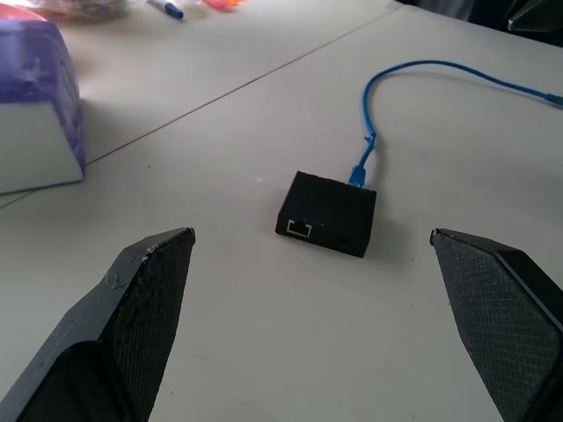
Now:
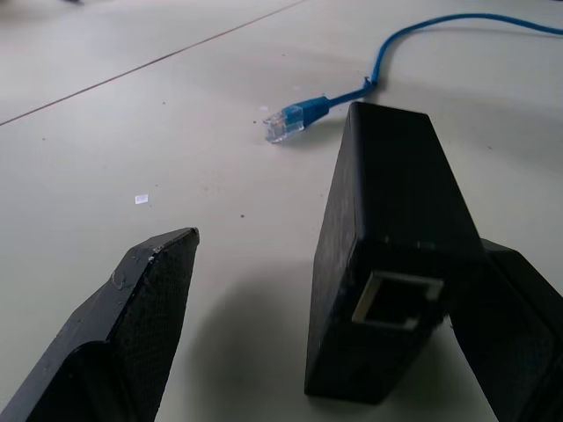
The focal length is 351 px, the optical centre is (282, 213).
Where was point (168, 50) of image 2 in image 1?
[254, 75]
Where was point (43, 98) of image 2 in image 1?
[181, 108]
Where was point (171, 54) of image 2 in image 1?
[256, 79]
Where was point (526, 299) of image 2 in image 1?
on the gripper
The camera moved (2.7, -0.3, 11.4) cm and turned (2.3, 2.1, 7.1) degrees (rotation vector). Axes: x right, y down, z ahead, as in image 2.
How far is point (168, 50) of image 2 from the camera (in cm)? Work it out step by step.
Match in image 1: (254, 75)
Lens distortion: small
Corrected for the turn = (254, 75) rotated by (-2.3, -2.1, -7.1) degrees = (226, 96)
Parallax in x = 226 - 168 = 58 px
Pixels from centre = 226 - 282 = -56 px
Depth = (focal length · move right - pixels from centre · move ahead) / parallax = (351 · 2.7 - (-56) · 11.4) / 58 = (947.7 - (-638.4)) / 58 = 1586.1 / 58 = 27.3 cm
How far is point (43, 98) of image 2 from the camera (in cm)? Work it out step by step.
Match in image 1: (181, 108)
Lens distortion: small
Corrected for the turn = (181, 108) rotated by (-2.3, -2.1, -7.1) degrees = (157, 136)
Parallax in x = 157 - 43 = 114 px
Pixels from centre = 157 - 282 = -125 px
Depth = (focal length · move right - pixels from centre · move ahead) / parallax = (351 · 2.7 - (-125) · 11.4) / 114 = (947.7 - (-1425)) / 114 = 2372.7 / 114 = 20.8 cm
